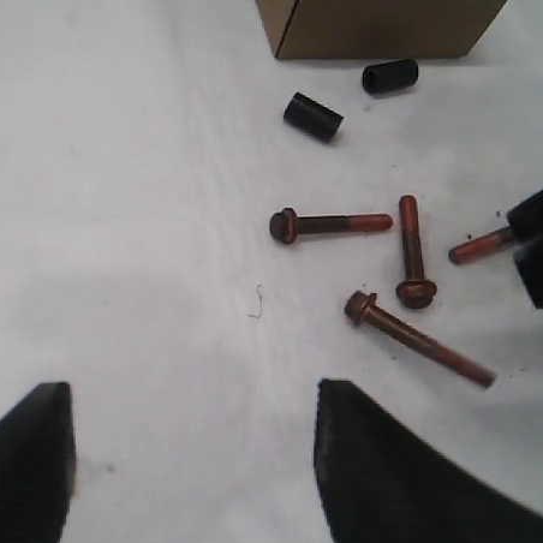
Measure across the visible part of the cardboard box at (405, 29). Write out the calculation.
True size ≈ 15.1 cm
Endpoints: (266, 29), (485, 29)
Apparent size = 485 - 266 = 219 px
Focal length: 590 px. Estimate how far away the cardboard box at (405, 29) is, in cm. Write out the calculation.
Depth = focal length × true size / apparent size = 590 × 15.1 / 219 = 40.7 cm
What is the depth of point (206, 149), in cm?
35.5
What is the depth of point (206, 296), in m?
0.307
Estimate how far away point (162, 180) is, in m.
0.339
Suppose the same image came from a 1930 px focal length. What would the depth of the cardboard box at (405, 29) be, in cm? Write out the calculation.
Depth = focal length × true size / apparent size = 1930 × 15.1 / 219 = 133.1 cm
